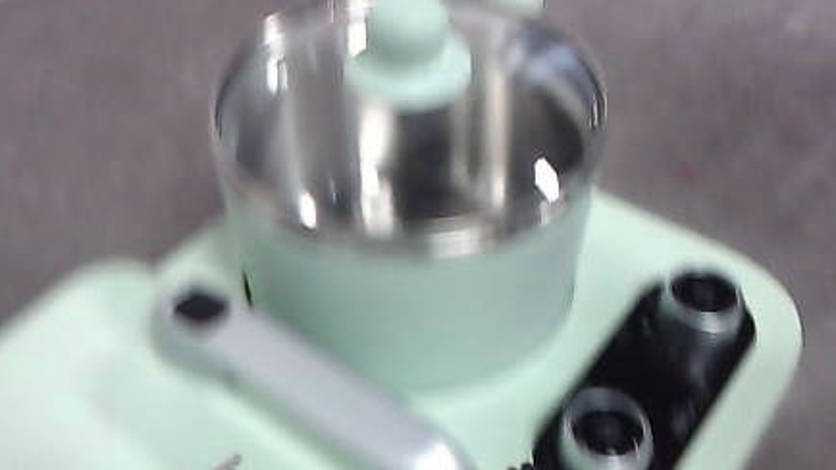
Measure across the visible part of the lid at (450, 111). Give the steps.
Real span ≈ 15.4 cm
Edges: (214, 142), (602, 92)
Span in pixels = √((602 - 214)² + (142 - 92)²) = 391 px
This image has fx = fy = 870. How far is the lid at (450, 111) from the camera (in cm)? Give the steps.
Distance = focal length · real span / span in pixels = 870 · 15.4 / 391 = 34.3 cm
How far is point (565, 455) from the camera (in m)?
0.323
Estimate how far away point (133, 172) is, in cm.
55.6
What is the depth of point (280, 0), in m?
0.686
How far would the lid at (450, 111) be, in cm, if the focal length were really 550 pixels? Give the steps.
Distance = focal length · real span / span in pixels = 550 · 15.4 / 391 = 21.7 cm
